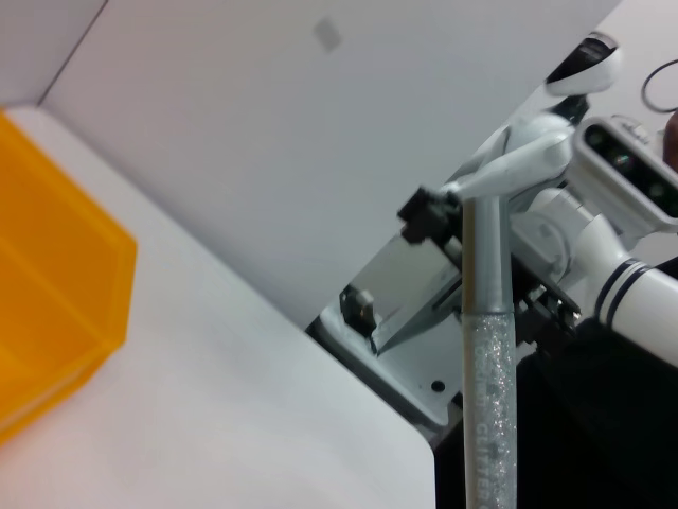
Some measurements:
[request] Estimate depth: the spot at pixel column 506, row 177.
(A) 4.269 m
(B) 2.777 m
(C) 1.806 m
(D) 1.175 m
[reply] C
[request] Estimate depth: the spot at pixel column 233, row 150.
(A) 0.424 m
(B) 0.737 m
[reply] B
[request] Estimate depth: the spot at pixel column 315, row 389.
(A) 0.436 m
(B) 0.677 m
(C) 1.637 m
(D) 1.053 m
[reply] B
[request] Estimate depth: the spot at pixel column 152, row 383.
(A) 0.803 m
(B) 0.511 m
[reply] B
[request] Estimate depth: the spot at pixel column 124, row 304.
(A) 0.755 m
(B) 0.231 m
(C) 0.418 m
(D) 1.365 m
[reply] C
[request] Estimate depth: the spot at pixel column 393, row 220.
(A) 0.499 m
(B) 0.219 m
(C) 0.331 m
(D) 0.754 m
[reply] D
